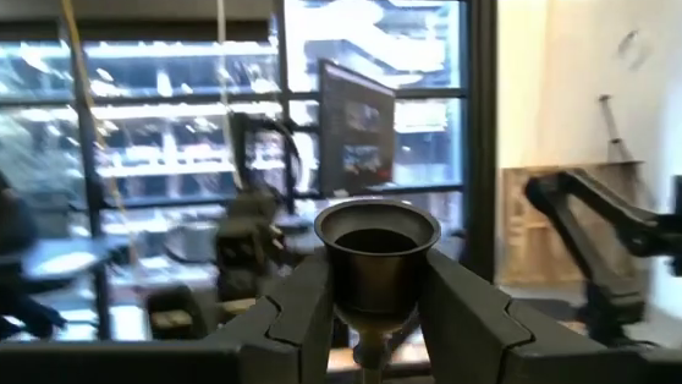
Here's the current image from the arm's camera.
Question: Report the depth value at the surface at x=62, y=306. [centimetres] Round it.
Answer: 296

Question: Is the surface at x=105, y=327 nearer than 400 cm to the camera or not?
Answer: yep

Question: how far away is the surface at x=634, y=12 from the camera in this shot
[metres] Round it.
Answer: 3.11

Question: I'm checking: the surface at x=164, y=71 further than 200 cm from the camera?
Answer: yep

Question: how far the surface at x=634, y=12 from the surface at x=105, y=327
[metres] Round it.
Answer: 4.26

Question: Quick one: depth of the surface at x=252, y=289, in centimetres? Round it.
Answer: 40

